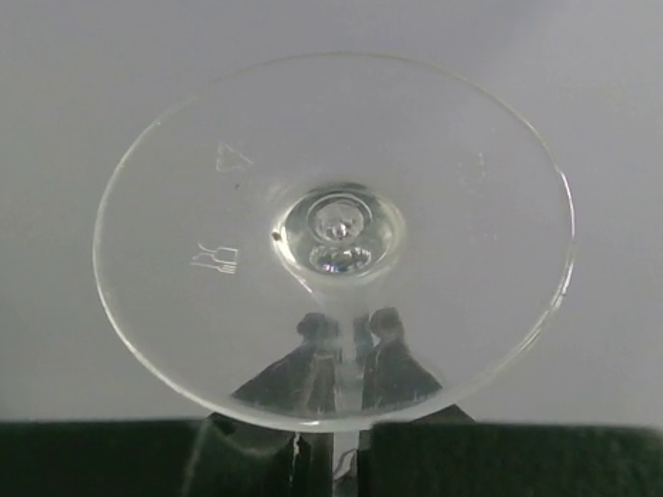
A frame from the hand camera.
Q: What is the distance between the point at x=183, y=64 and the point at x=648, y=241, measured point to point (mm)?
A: 546
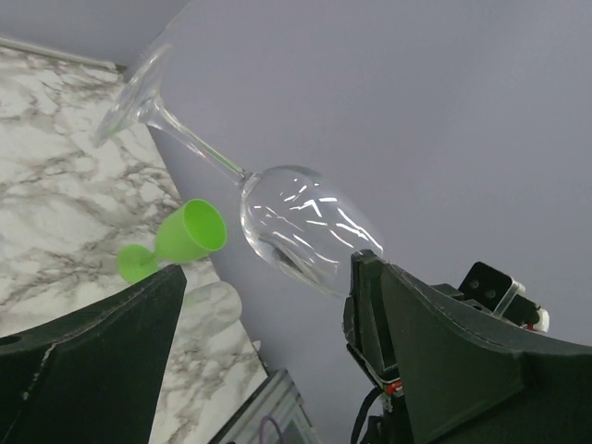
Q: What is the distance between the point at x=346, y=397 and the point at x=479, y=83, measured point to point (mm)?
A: 626
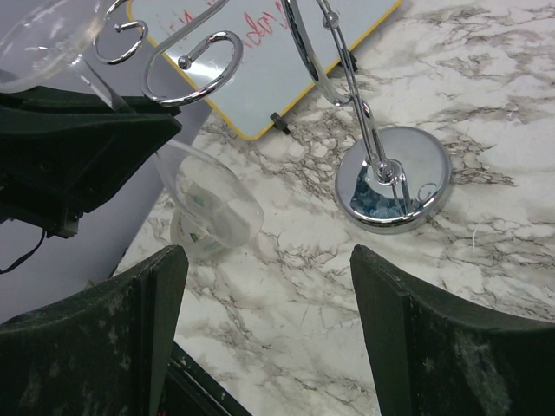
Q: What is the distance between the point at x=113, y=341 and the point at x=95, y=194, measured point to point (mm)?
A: 159
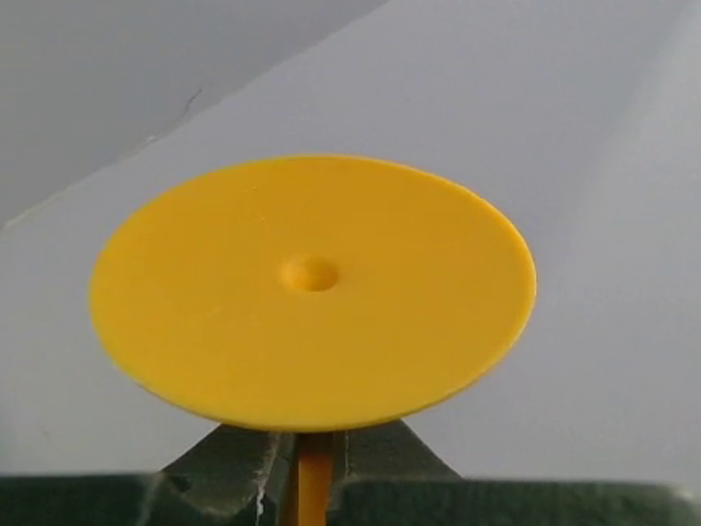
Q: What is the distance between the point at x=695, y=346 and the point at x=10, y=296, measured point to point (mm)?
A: 763
